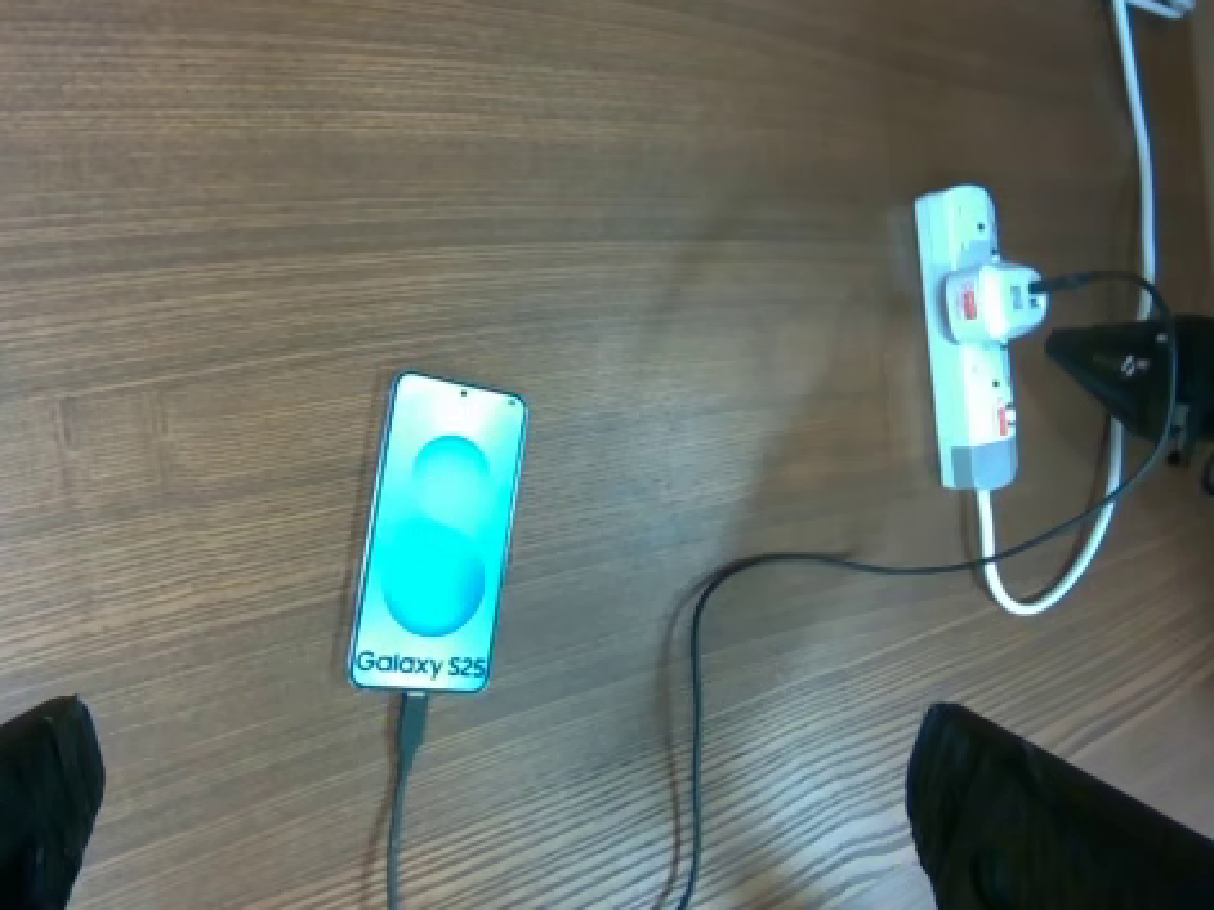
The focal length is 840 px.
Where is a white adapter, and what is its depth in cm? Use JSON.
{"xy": [983, 308], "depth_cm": 52.0}
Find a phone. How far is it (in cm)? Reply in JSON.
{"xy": [454, 429], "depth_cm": 39.5}
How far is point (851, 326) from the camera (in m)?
0.534
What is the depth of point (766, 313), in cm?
49.9
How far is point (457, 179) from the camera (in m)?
0.405
